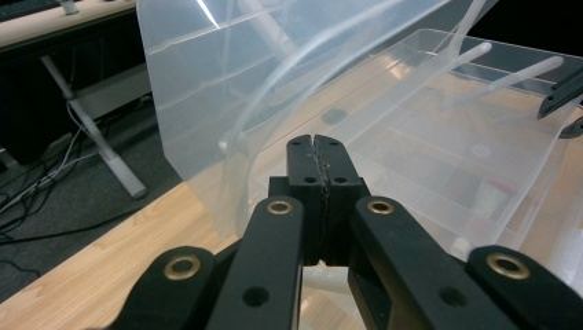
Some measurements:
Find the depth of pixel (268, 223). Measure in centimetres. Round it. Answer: 7
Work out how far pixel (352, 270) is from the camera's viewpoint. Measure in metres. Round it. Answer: 0.09
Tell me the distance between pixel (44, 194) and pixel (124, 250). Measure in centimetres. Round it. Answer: 144
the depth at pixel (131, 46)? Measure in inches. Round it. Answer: 66
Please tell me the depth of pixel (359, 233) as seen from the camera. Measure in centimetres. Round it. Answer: 8
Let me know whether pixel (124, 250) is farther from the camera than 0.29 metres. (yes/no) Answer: Yes
